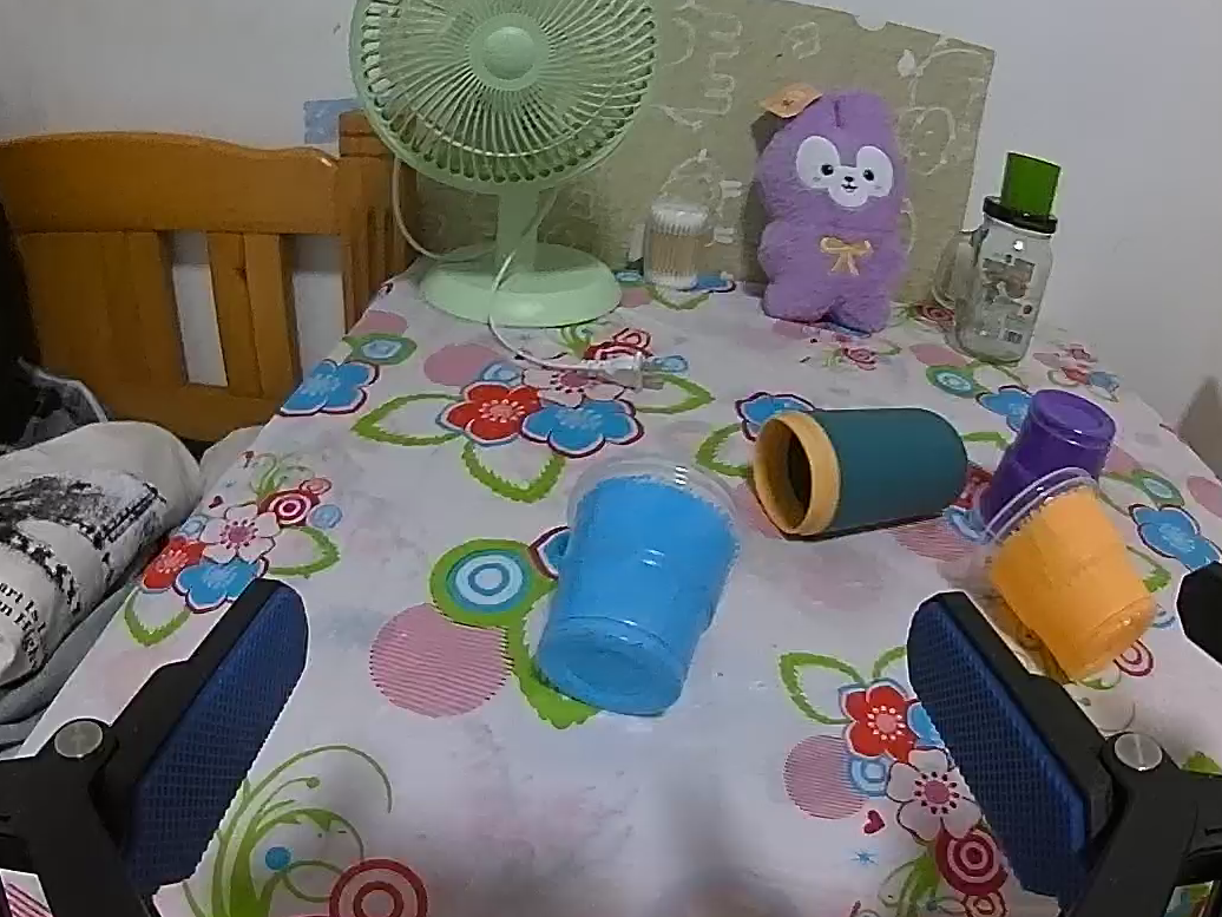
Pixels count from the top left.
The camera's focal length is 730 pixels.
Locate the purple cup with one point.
(1057, 446)
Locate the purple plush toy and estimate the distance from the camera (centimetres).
(833, 222), 59 cm
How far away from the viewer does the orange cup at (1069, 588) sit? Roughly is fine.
25 cm
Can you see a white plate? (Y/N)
N
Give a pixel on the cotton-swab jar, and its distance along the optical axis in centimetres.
(674, 246), 66 cm
